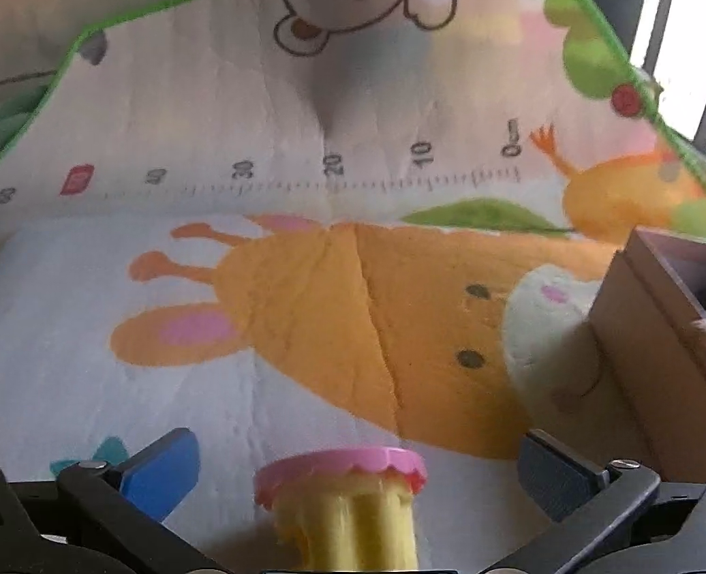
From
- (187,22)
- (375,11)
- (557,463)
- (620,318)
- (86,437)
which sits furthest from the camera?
(187,22)

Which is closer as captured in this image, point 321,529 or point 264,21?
point 321,529

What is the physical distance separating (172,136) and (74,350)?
0.414 metres

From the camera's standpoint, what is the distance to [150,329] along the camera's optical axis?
22.9 centimetres

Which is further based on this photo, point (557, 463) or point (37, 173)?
point (37, 173)

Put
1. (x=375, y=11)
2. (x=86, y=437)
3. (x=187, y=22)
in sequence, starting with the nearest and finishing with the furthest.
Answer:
(x=86, y=437)
(x=375, y=11)
(x=187, y=22)

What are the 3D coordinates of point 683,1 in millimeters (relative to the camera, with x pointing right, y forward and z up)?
(1986, 2240, 1762)

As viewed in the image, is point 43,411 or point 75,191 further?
point 75,191

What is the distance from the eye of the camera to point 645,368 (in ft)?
0.725

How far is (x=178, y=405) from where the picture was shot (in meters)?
0.197

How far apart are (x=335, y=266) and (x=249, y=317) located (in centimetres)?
6.8

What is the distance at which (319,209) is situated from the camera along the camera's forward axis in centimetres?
48.3

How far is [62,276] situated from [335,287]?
15.6 centimetres

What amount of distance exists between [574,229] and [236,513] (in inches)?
17.16

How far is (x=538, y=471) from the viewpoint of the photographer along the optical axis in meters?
0.119

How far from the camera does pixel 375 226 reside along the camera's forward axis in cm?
34.5

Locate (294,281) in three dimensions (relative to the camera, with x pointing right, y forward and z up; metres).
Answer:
(-0.032, 0.278, 0.003)

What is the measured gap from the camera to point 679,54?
7.779 ft

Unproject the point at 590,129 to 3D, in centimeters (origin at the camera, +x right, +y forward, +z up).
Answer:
(26.5, 50.8, 17.8)

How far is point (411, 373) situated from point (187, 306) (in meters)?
0.115

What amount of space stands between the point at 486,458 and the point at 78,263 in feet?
0.783

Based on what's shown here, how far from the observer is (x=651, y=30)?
257.9 centimetres

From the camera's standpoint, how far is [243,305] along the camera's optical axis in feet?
0.834
